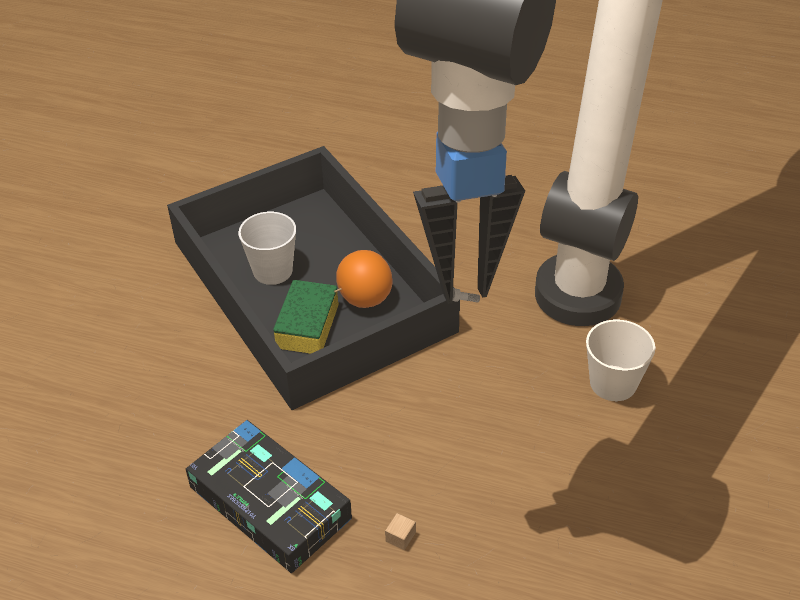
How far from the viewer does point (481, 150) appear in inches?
37.09

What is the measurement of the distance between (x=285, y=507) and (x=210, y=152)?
0.74 meters

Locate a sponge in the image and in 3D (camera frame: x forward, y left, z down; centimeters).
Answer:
(306, 316), at (149.3, 12.6, 2.2)

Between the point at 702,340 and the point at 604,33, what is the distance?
0.46 meters

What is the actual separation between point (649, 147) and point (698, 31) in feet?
1.23

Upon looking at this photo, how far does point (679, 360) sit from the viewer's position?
1.48 metres

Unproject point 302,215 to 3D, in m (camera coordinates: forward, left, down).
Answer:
(1.697, 0.150, -0.130)

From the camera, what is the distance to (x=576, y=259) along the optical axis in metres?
1.47

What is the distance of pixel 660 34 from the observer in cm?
204.0

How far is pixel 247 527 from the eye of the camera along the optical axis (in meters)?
1.28

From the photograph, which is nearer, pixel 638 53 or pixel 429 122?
pixel 638 53

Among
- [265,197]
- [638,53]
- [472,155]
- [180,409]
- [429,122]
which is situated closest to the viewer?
[472,155]

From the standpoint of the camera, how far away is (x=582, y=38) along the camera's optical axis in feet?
6.68

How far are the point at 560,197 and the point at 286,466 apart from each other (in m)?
0.49

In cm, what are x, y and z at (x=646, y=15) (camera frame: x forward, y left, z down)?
(125.4, -28.0, -32.3)

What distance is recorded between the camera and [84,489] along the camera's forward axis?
135.2 centimetres

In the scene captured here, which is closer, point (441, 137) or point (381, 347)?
point (441, 137)

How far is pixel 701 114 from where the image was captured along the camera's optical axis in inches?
73.47
